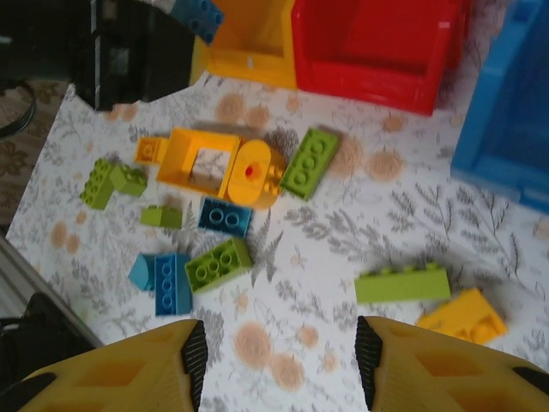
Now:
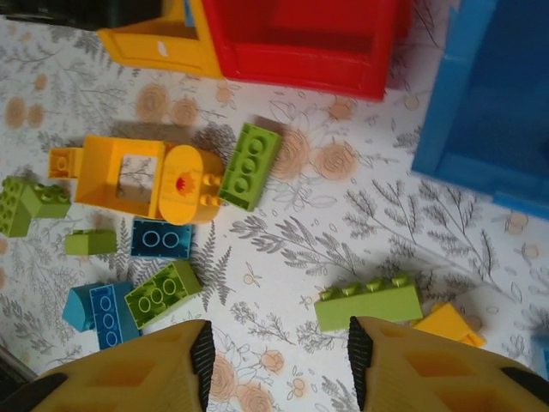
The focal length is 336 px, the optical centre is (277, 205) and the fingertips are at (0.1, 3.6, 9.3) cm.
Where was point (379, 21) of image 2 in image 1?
[434, 49]
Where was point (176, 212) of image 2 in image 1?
[242, 194]
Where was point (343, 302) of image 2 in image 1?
[381, 281]
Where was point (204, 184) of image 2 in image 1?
[269, 174]
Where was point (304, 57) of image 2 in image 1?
[369, 75]
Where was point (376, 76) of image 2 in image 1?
[427, 94]
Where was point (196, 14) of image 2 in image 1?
[284, 35]
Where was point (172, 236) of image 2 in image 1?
[234, 217]
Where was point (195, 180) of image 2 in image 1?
[262, 170]
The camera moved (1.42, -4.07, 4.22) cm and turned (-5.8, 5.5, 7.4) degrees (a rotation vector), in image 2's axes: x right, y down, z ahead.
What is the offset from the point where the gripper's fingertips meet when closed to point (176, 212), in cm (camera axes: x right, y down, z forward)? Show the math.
Same point in image 1: (242, 194)
Lens distortion: small
With the camera's turn undone = (242, 194) rotated by (5.8, -5.5, -7.4) degrees = (205, 166)
Disparity in y = 166 - 212 = -46 px
Pixels from centre = 166 - 205 = -39 px
Depth = (focal length * move down - pixels from centre * move ahead) / disparity = (336 * (-4.07) - (-39) * 4.22) / (-46) = (-1367.52 - (-164.58)) / (-46) = -1202.94 / (-46) = 26.2 cm
Right of the camera = (x - centre x) * depth / focal length = (176 - 277) * 26.2 / 336 = -7.9 cm
Down from the camera = (y - centre y) * depth / focal length = (212 - 205) * 26.2 / 336 = 0.5 cm
From the fingertips = (right, down, depth) - fingertips = (-7.9, 0.5, 26.2) - (0.1, 3.6, 9.3) = (-8.0, -3.1, 16.9) cm
Is that point where the fingertips would close? no
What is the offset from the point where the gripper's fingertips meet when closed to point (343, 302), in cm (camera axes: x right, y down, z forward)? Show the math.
Same point in image 1: (381, 281)
Lens distortion: small
With the camera's turn undone = (381, 281) rotated by (5.8, -5.5, -7.4) degrees = (352, 233)
Disparity in y = 233 - 302 = -69 px
Pixels from centre = 233 - 205 = 28 px
Depth = (focal length * move down - pixels from centre * move ahead) / disparity = (336 * (-4.07) - 28 * 4.22) / (-69) = (-1367.52 - 118.16) / (-69) = -1485.68 / (-69) = 21.5 cm
Right of the camera = (x - centre x) * depth / focal length = (343 - 277) * 21.5 / 336 = 4.2 cm
Down from the camera = (y - centre y) * depth / focal length = (302 - 205) * 21.5 / 336 = 6.2 cm
From the fingertips = (right, down, depth) - fingertips = (4.2, 6.2, 21.5) - (0.1, 3.6, 9.3) = (4.1, 2.6, 12.2) cm
Is that point where the fingertips would close? no
